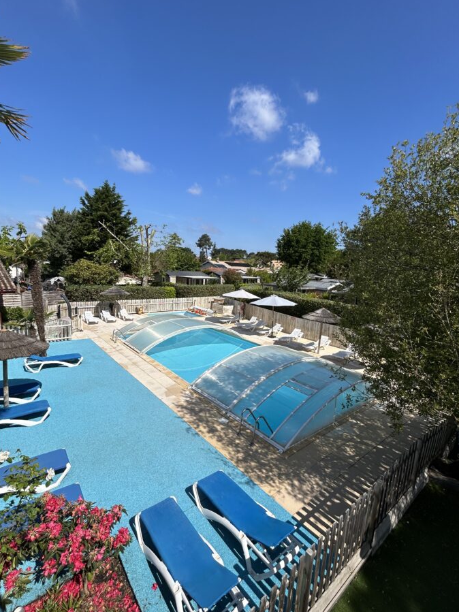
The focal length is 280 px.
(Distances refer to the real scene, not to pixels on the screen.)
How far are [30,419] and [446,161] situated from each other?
12.0 meters

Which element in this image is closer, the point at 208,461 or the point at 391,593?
the point at 391,593

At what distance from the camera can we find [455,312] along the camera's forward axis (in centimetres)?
426

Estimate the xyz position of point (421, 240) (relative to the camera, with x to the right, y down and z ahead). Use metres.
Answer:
(3.54, -1.20, 5.36)

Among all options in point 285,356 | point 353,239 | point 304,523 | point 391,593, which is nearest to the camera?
point 391,593

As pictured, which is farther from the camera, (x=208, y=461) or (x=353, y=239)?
(x=353, y=239)

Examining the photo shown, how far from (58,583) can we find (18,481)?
1.50 metres

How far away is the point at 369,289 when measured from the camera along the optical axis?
19.2 feet

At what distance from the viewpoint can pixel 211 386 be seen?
994 cm

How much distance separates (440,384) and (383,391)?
1.49 meters

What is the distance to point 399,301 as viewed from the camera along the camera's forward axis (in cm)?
518

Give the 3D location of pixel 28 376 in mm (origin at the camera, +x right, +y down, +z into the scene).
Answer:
(-8019, 2806, 11088)

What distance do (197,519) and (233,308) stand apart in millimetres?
21517

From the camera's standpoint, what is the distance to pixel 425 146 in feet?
20.8

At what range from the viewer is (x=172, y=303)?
28.1 meters

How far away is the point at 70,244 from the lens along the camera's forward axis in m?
42.4

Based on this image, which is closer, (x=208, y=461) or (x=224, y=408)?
(x=208, y=461)

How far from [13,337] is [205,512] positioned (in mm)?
7145

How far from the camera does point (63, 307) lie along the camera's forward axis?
21.6 meters

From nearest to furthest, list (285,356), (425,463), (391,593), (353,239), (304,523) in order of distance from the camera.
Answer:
1. (391,593)
2. (304,523)
3. (425,463)
4. (353,239)
5. (285,356)

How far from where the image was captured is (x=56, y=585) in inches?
143

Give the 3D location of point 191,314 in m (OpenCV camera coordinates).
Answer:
(-3.57, 0.81, 26.51)

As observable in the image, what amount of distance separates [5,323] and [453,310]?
21524mm
